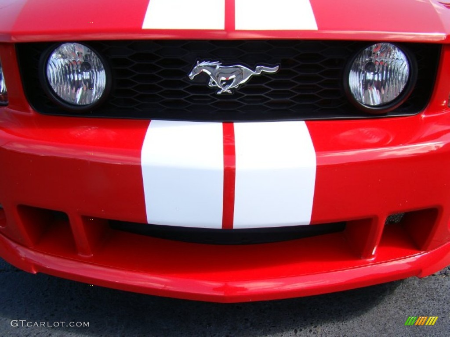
Operator: Where along the depth axis is pixel (355, 70), counting from the camera in meters? Roughly is fine. Number only.
Robot: 1.6
Operator: Check whether the distance from the camera to the chrome mustang horse emblem is below 3.3 m. Write 1 for yes and 0 for no.
Robot: 1
Operator: Distance of the chrome headlight housing at (380, 77) from the lens in meters? Roughly is fine. Number only.
Robot: 1.6
